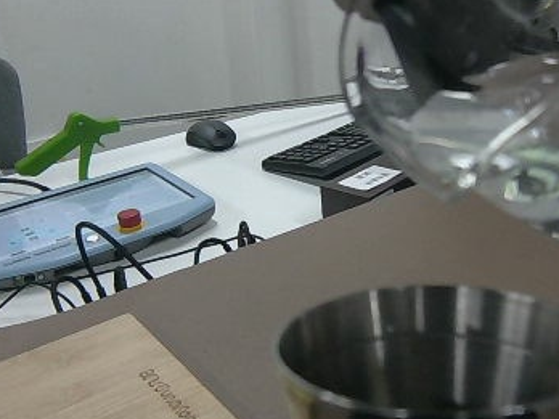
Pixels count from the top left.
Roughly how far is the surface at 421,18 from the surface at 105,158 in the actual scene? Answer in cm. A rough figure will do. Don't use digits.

One hundred twenty-three centimetres

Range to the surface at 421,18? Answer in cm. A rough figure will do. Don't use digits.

Fourteen centimetres

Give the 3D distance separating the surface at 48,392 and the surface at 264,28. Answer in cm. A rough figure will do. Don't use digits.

Two hundred thirty-four centimetres

